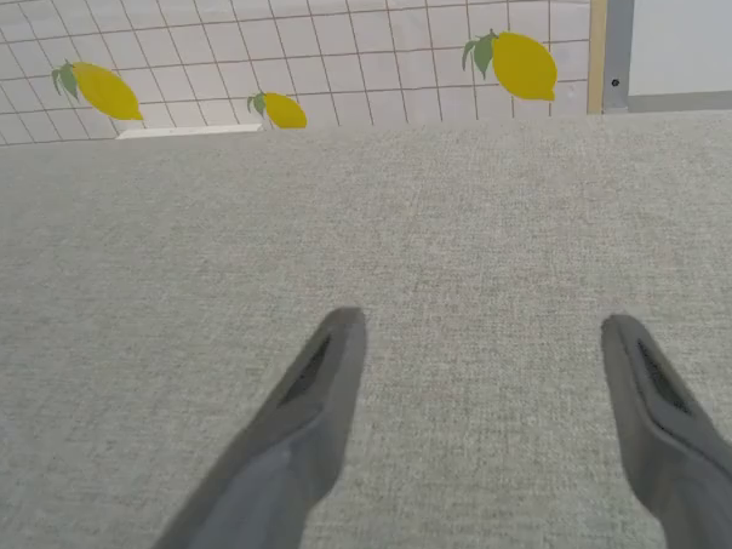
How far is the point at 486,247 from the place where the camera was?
186 mm

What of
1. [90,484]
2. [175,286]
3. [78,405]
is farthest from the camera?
[175,286]

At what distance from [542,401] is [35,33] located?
93.5 centimetres

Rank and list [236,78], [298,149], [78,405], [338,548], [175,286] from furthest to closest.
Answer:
[236,78]
[298,149]
[175,286]
[78,405]
[338,548]

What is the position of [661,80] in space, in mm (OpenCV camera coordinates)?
(439, -290, 834)

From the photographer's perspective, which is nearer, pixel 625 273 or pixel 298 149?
pixel 625 273

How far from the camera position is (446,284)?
0.573ft

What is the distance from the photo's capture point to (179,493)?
0.136m

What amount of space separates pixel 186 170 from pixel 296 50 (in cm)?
56.0

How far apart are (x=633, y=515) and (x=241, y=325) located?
11.4 centimetres

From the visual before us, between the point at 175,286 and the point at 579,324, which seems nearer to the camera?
the point at 579,324

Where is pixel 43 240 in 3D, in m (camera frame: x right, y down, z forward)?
(-0.118, -0.012, 0.241)

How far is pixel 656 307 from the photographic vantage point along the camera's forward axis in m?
0.150

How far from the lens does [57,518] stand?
139 mm

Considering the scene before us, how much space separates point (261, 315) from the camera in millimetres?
179

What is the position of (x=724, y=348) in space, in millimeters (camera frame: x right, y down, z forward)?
(87, 18, 135)

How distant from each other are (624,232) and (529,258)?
33 millimetres

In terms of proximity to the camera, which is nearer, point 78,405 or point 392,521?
point 392,521

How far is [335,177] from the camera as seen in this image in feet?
0.807

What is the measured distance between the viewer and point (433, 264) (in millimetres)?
183

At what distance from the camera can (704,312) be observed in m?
0.145

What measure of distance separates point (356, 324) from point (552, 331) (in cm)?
6.7

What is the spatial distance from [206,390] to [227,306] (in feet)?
0.109
